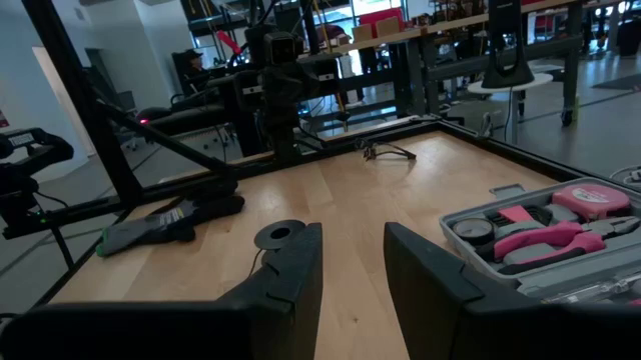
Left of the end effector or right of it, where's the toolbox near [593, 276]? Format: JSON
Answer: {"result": "right"}
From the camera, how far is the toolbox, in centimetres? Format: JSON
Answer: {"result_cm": 26.5}
